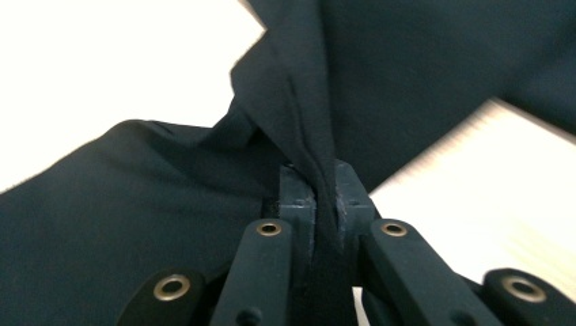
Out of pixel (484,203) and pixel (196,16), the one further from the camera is pixel (196,16).
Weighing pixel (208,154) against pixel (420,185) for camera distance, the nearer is pixel (420,185).
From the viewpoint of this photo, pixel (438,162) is 12.6 centimetres away.
